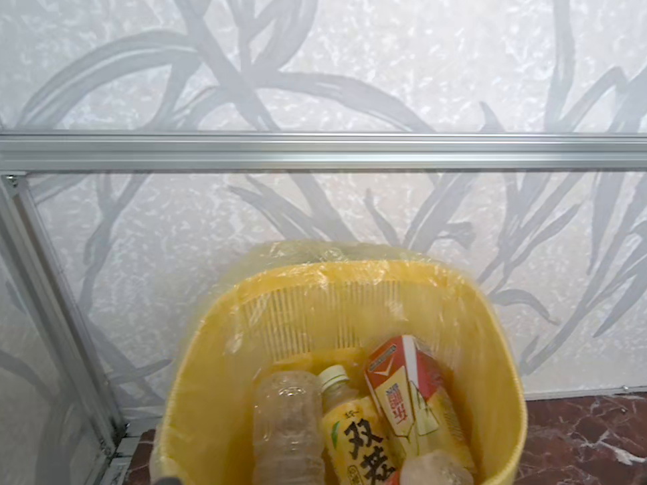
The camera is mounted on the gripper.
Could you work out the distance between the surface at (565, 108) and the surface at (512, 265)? The real-world distance between the surface at (565, 108) and the surface at (512, 265) is approximately 0.204 m.
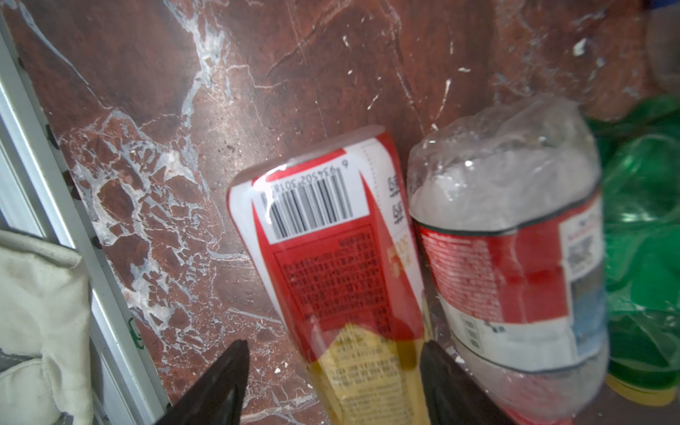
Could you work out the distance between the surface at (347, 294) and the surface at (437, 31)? The real-world distance between the surface at (347, 294) and the surface at (437, 31) is approximately 0.125 m.
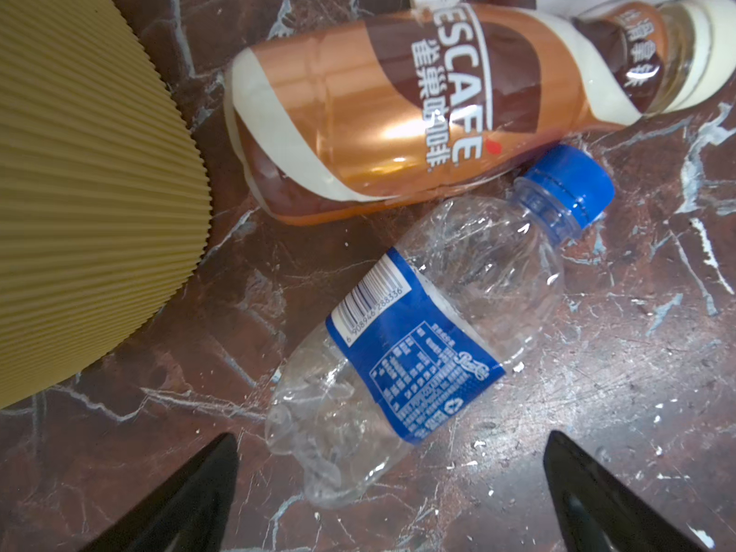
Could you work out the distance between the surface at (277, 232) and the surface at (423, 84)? The real-world distance between the surface at (277, 232) and the surface at (423, 84) is approximately 0.105 m.
